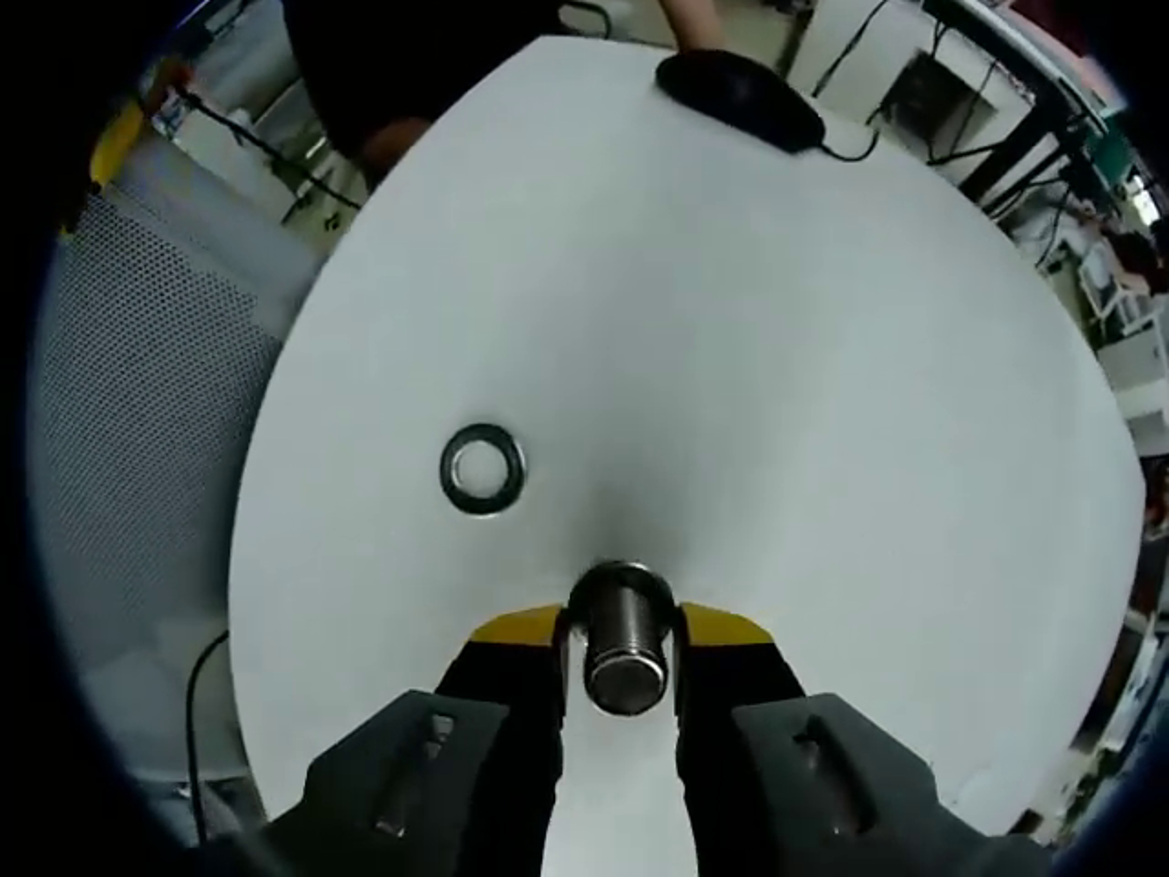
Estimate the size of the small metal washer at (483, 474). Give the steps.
True size ≈ 3.5 cm
Edges: (483, 424), (483, 516)
Size in the image = 516 - 424 = 92 px
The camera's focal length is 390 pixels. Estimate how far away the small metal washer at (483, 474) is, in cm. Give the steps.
Depth = focal length · true size / size in the image = 390 · 3.5 / 92 = 14.8 cm
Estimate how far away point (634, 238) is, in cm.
15.7
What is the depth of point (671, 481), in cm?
14.4
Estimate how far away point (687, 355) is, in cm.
15.0
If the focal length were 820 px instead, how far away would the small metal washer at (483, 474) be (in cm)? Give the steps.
Depth = focal length · true size / size in the image = 820 · 3.5 / 92 = 31.2 cm
